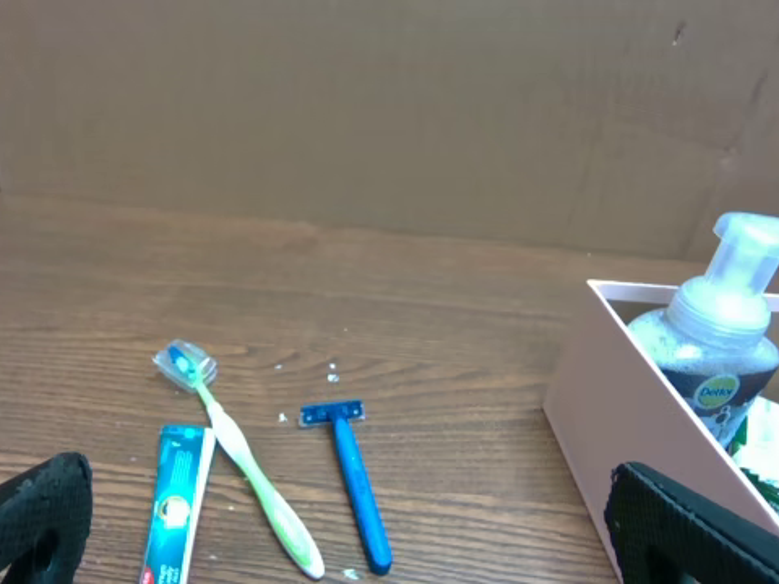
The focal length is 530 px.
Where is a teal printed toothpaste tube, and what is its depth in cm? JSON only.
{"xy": [187, 440], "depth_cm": 30.3}
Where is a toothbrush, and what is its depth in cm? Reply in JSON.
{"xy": [184, 362], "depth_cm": 34.9}
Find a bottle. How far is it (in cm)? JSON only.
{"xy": [703, 341], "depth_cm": 26.5}
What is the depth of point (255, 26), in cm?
51.3
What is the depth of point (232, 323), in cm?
42.8
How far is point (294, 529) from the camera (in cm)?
26.1
